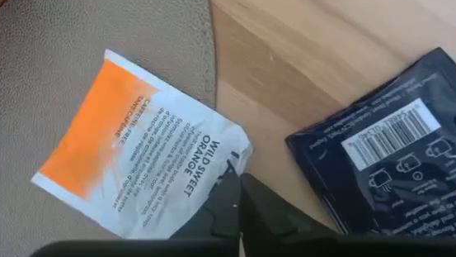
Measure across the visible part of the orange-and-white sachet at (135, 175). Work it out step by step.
Real span: about 6.9 cm
Edges: (105, 228), (184, 94)
Span in the image = sqrt((184 - 105)^2 + (228 - 94)^2) = 156 px
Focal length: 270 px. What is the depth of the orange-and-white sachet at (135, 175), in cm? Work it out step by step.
Depth = focal length * real span / span in the image = 270 * 6.9 / 156 = 11.9 cm
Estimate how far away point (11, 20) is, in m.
0.131
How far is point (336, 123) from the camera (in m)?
0.101
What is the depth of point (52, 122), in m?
0.127
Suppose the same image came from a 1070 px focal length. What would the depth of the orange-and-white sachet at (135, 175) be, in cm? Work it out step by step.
Depth = focal length * real span / span in the image = 1070 * 6.9 / 156 = 47.3 cm
